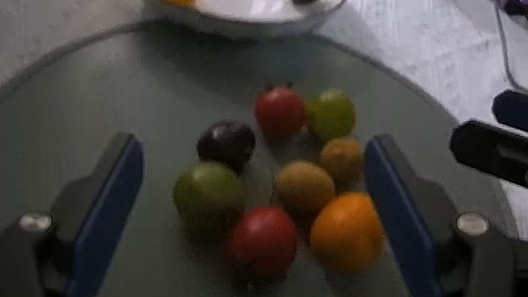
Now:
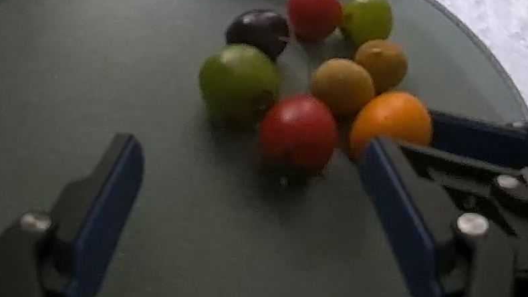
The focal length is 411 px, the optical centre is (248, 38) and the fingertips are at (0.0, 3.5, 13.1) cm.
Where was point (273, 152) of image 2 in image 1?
[239, 263]
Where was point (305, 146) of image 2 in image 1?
[267, 257]
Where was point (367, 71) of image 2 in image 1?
[328, 173]
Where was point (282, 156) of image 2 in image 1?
[247, 267]
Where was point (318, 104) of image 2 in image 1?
[280, 213]
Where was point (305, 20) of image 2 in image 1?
[270, 124]
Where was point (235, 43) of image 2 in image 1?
[205, 160]
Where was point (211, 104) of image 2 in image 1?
[185, 218]
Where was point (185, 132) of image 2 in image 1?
[163, 242]
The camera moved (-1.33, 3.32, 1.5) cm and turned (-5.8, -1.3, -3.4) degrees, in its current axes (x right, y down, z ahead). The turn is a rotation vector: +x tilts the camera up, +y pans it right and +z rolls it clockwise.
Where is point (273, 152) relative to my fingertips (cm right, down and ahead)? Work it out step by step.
Match in image 1: (239, 263)
Lens distortion: too large to triangulate
Depth ≈ 13.5 cm
Right of the camera = (x - centre x) * depth / focal length = (273 - 248) * 13.5 / 411 = 0.8 cm
Down from the camera = (y - centre y) * depth / focal length = (152 - 38) * 13.5 / 411 = 3.7 cm
From the fingertips = (right, down, depth) - fingertips = (0.8, 3.7, 13.5) - (0.0, 3.5, 13.1) = (0.8, 0.2, 0.4) cm
Between the fingers? yes
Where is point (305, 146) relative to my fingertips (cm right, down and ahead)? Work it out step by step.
Match in image 1: (267, 257)
Lens distortion: too large to triangulate
Depth ≈ 13.5 cm
Right of the camera ≈ 1.9 cm
Down from the camera ≈ 3.7 cm
From the fingertips = (right, down, depth) - fingertips = (1.9, 3.7, 13.5) - (0.0, 3.5, 13.1) = (1.9, 0.2, 0.4) cm
Between the fingers? yes
